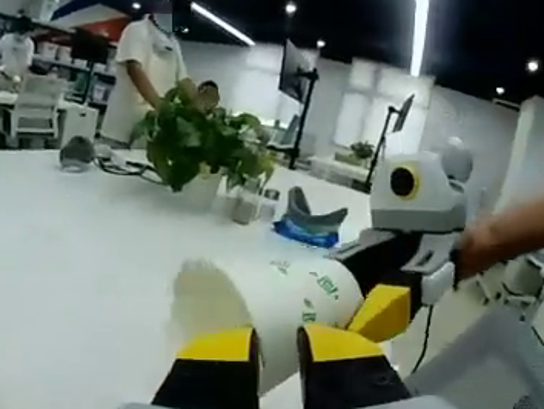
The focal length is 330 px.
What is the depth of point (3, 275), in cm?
31.7
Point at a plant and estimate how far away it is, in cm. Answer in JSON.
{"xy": [191, 139], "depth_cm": 74.6}
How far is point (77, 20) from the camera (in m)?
4.624
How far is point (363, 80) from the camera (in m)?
5.738
